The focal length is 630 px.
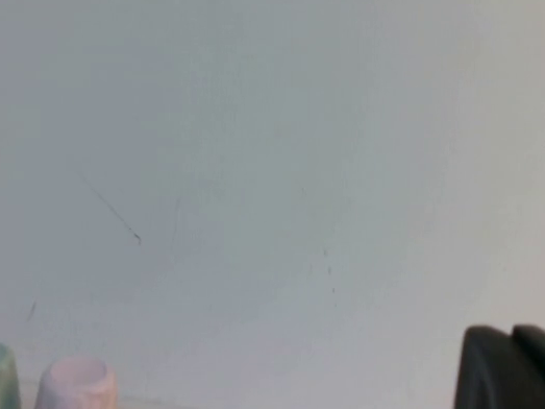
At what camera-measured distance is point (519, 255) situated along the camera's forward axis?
24.66 inches

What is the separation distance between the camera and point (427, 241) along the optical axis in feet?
2.06

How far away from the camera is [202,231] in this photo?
2.117 feet

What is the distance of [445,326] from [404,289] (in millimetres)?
58

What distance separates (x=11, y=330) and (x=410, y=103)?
48.9cm

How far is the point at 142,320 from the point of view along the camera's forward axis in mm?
682

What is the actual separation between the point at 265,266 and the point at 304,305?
2.32 inches

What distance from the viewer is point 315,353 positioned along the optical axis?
677 mm

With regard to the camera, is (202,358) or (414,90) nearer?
(414,90)

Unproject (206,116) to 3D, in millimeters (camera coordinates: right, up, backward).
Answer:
(-63, 85, -608)

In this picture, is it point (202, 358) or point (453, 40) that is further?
point (202, 358)

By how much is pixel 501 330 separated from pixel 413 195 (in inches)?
6.71

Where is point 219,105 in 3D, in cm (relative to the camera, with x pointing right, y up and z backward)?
(-5.1, 9.5, -60.4)

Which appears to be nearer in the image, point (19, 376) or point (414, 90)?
point (414, 90)

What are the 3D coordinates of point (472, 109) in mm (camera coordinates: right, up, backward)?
(183, 87, -586)

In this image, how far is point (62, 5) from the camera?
1.925 feet

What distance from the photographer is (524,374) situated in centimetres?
9.6

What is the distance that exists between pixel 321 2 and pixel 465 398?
50.0 centimetres

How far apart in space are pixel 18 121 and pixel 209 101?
7.65 inches

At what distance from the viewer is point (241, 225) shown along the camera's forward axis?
640 mm

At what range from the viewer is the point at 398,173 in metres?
0.61
